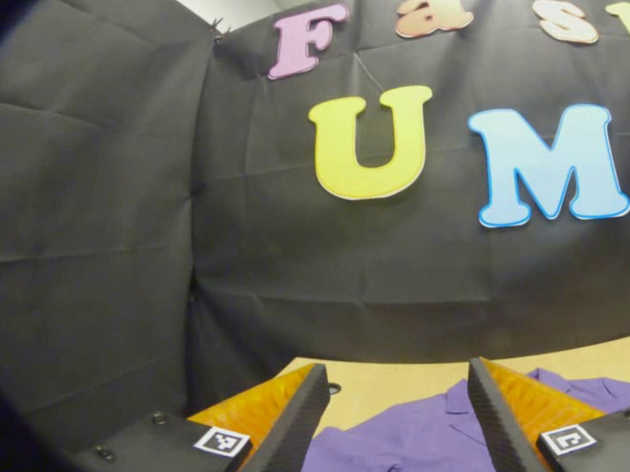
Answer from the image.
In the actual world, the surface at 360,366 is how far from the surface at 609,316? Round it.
68 centimetres
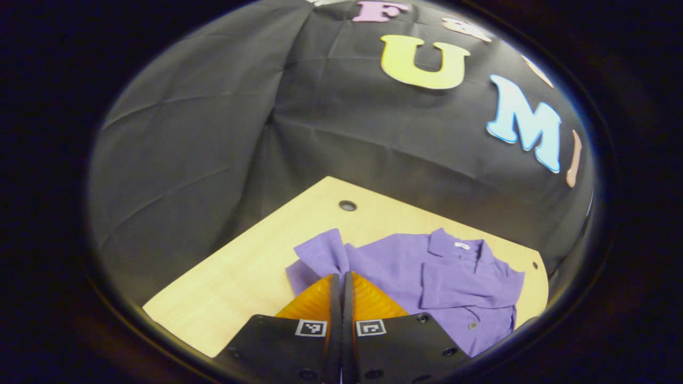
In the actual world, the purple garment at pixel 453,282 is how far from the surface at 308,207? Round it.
44 centimetres
